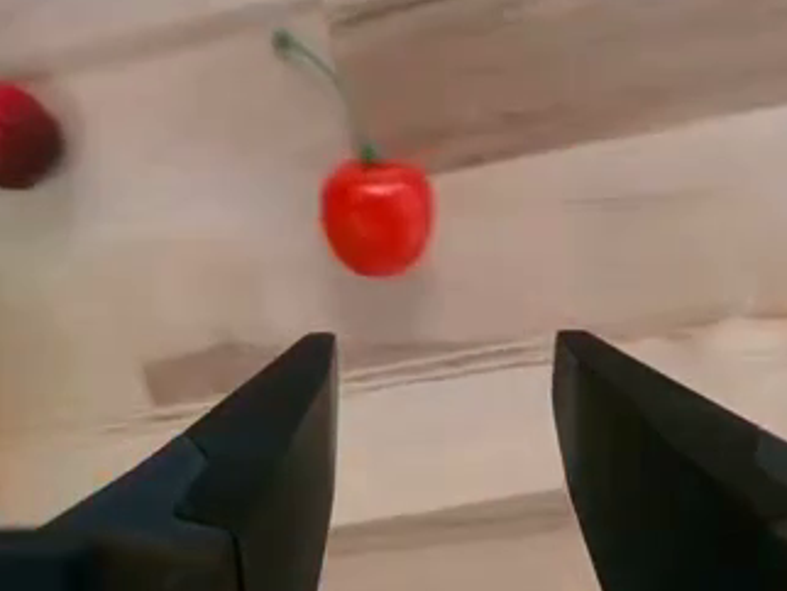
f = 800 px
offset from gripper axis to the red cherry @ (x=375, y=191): 1.2 cm left; 0.7 cm up
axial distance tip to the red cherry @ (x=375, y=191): 5.5 cm
